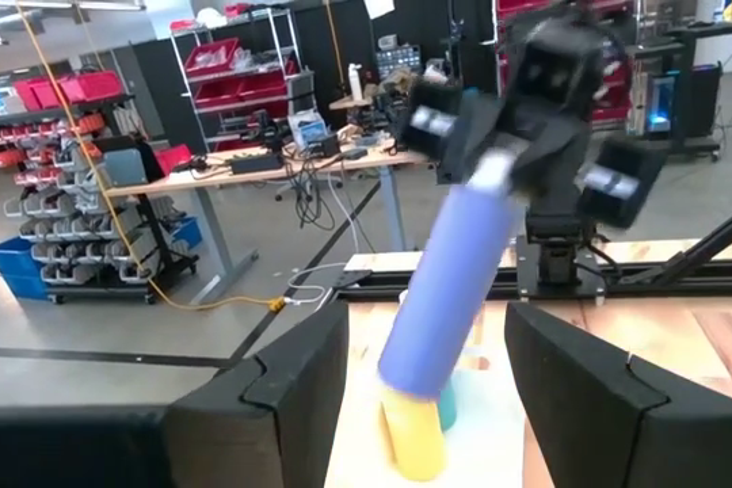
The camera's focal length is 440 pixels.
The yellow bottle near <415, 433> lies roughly 328mm from the fingertips.
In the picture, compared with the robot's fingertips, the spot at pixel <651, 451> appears lower.
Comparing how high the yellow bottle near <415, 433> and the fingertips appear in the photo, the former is lower.
